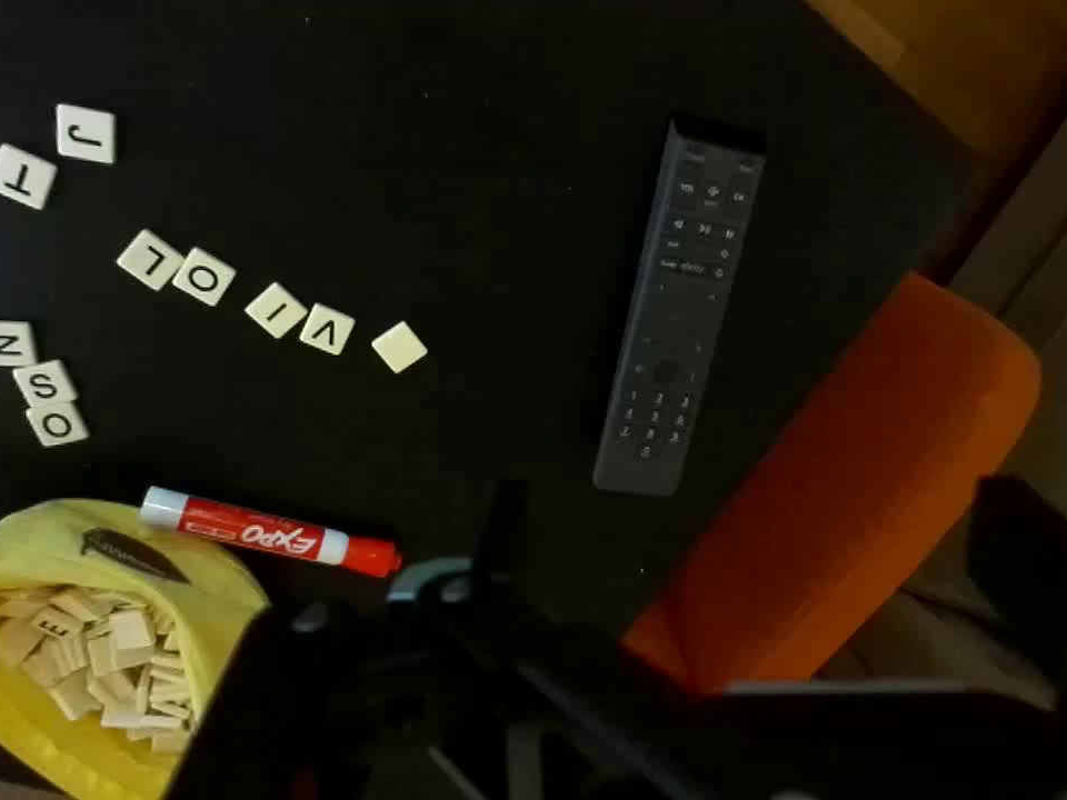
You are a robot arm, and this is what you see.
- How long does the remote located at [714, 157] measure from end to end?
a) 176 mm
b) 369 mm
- a
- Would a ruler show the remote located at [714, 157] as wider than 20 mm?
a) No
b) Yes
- b
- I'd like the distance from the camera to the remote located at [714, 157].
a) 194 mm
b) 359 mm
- b
